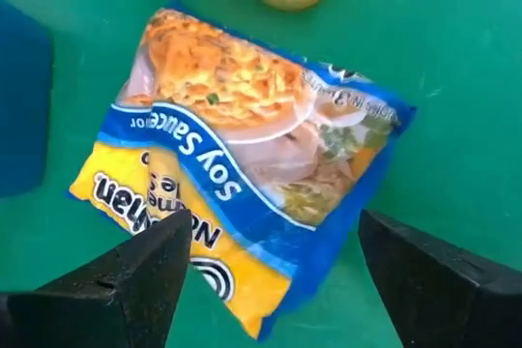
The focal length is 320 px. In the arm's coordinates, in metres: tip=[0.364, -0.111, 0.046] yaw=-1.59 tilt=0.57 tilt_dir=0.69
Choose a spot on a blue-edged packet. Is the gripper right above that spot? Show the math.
Blue-edged packet: pixel (235, 165)
Where the gripper would land: (295, 223)
Offset right in the image ≈ -0.019 m
Offset up in the image ≈ 0.022 m
Image right, in the arm's axes = (cos(yaw), sin(yaw)) = (cos(-1.59), sin(-1.59)) = (-0.019, -1.000)
Image up, in the arm's axes = (-sin(yaw), cos(yaw)) = (1.000, -0.019)
Move = offset right × image right + offset up × image up = -0.019 × (-0.019, -1.000) + 0.022 × (1.000, -0.019) = (0.022, 0.019) m
Target = tip + move = (0.364, -0.111) + (0.022, 0.019) = (0.386, -0.092) m
Distance to move = √(0.022² + 0.019²) = 0.029 m
Lined up (within 0.02 m)? 0.029 ≥ 0.02, so no
